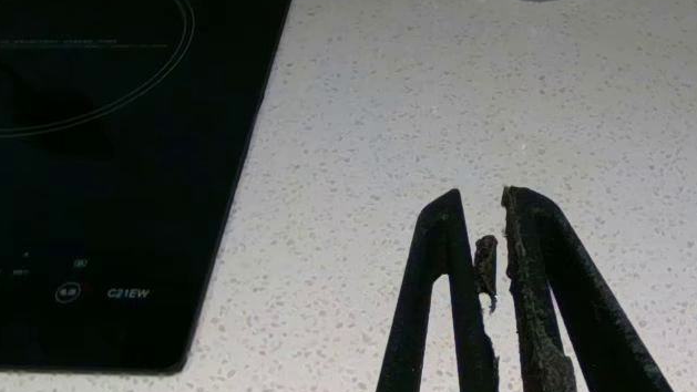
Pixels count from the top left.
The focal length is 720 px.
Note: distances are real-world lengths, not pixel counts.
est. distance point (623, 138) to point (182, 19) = 31.7 cm
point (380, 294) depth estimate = 35.3 cm
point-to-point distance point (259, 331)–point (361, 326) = 4.9 cm
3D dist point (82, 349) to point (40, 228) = 8.8 cm
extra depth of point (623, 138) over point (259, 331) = 5.9 cm
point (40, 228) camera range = 40.6 cm
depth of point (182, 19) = 53.0 cm
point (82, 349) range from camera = 34.9 cm
